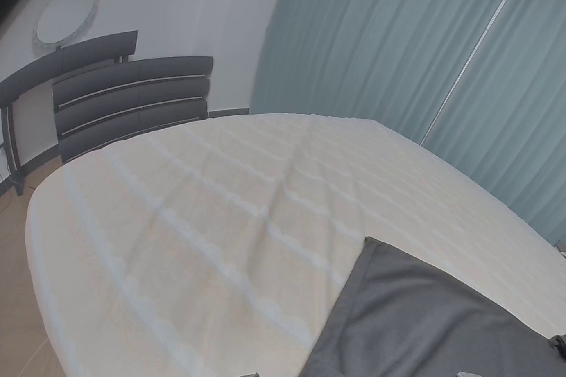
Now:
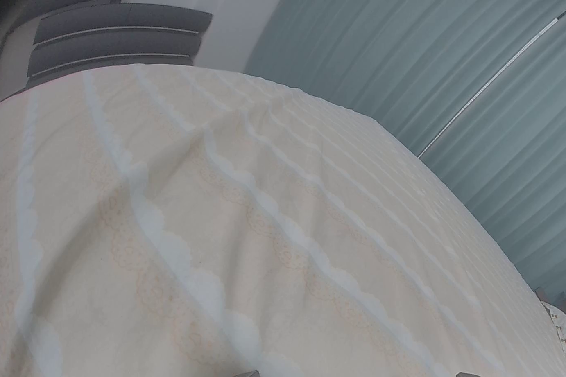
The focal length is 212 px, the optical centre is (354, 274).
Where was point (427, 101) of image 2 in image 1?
[418, 92]
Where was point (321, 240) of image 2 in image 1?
[360, 198]
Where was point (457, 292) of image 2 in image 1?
[443, 223]
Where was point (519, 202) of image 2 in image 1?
[520, 164]
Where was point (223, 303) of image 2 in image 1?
[331, 215]
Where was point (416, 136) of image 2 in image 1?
[416, 124]
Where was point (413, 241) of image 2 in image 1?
[410, 198]
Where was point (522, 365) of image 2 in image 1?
[509, 272]
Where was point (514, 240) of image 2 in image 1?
[524, 199]
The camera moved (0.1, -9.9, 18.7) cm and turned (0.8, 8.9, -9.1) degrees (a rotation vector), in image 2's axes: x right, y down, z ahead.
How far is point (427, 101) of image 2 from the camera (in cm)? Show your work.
In image 1: (418, 92)
Lens distortion: too large to triangulate
Estimated depth ≈ 98.4 cm
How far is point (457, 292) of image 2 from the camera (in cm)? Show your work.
In image 1: (443, 223)
Lens distortion: too large to triangulate
Estimated depth ≈ 25.7 cm
